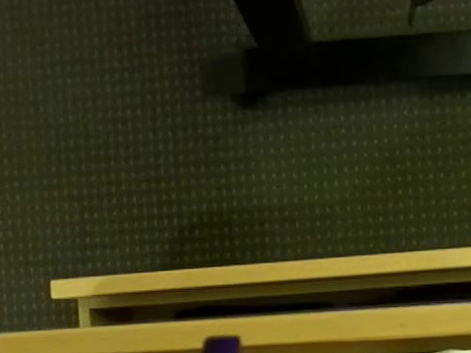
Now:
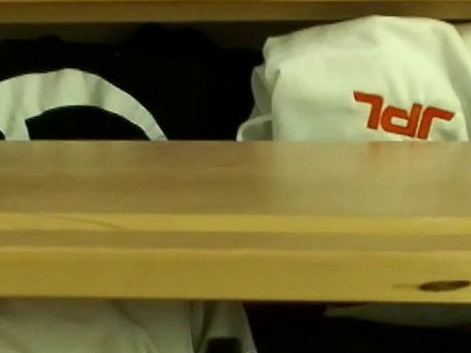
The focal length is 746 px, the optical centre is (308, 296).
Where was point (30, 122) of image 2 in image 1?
out of view
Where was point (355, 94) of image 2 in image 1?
out of view
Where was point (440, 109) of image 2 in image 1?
out of view
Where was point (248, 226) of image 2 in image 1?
out of view
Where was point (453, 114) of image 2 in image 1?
out of view
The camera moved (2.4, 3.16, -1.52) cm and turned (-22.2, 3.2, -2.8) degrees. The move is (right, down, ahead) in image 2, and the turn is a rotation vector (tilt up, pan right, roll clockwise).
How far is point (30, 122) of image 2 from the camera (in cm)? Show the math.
Match in image 1: out of view, so can't triangulate
Depth by eye: about 51.8 cm
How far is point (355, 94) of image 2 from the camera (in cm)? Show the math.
Match in image 1: out of view, so can't triangulate
Depth by eye: about 45.2 cm
